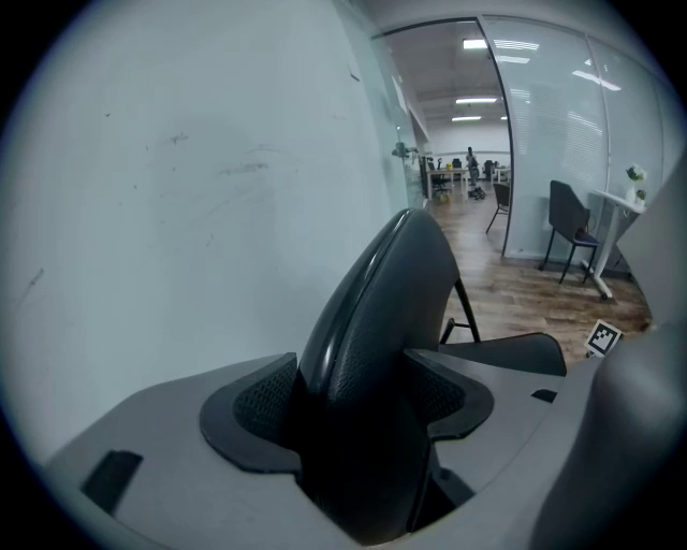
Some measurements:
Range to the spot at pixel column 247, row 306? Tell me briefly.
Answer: 10.4 in.
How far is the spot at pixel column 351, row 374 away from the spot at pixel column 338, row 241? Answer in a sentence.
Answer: My estimate is 17.4 in.
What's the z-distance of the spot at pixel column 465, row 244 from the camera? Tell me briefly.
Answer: About 69.0 in from the camera.
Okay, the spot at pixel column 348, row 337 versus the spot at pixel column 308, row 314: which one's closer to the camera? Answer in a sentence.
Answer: The spot at pixel column 348, row 337 is the nearer one.
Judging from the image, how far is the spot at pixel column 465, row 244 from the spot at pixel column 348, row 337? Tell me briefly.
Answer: Roughly 88.7 in.
